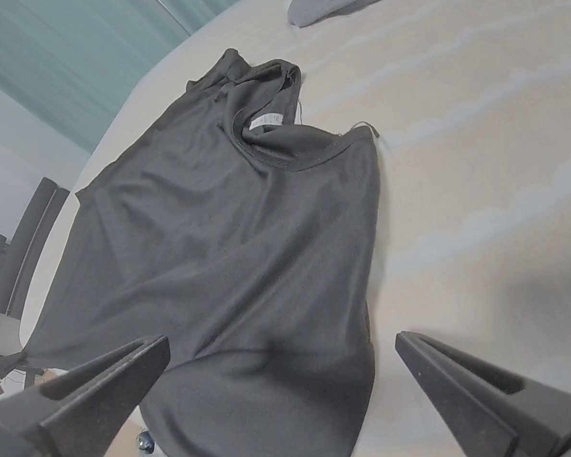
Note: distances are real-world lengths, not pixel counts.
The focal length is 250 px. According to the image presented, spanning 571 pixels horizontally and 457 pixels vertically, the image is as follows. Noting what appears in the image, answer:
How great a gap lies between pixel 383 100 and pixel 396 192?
0.084 meters

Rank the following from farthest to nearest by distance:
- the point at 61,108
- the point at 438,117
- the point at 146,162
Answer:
the point at 61,108 → the point at 146,162 → the point at 438,117

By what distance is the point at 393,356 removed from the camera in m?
0.103

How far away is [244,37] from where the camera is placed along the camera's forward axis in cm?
43.0

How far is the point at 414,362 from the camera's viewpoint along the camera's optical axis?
0.078 metres

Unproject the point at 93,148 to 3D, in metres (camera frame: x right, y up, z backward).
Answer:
(-1.891, 0.770, -1.984)

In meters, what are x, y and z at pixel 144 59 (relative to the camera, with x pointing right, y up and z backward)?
(-0.972, 1.159, -1.348)

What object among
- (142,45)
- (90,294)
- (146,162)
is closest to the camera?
(90,294)

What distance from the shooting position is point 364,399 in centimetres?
10.0

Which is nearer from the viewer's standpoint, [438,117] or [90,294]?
[438,117]

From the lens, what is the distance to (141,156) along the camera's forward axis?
392mm

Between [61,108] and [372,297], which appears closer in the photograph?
[372,297]

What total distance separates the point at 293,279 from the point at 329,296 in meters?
0.024

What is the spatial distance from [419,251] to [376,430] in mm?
88

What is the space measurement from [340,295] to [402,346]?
41mm

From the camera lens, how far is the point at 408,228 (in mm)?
124

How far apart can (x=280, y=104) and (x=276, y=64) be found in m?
0.063

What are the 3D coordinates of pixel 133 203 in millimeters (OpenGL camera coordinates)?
(-209, 34, -308)

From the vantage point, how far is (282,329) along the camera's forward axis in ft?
0.410

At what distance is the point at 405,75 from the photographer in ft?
0.554

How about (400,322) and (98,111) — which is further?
(98,111)

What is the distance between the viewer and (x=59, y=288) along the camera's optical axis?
1.180ft

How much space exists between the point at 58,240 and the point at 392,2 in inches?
35.69
